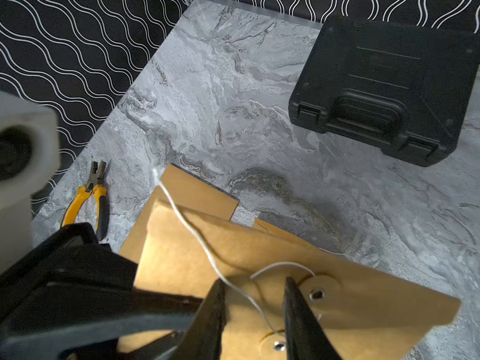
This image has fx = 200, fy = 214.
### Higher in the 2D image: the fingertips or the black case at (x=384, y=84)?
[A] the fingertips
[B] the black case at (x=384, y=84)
[B]

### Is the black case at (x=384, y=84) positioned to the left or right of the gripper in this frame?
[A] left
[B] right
[B]

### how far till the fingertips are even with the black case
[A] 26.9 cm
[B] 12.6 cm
[A]

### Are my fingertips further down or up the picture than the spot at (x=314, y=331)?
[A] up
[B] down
[A]

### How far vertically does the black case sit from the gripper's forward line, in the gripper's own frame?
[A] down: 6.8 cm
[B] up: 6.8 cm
[B]

